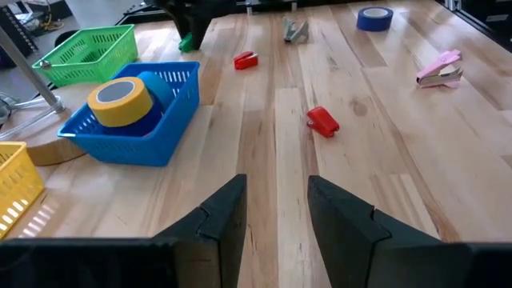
Which half of the photo could be discarded by mistake without losing the part of the yellow bin at (22, 184), left or right?
Right.

Where should a robot be, left or right of the yellow tape roll, to push it away from the side edge of the picture it's nearest?
Left.

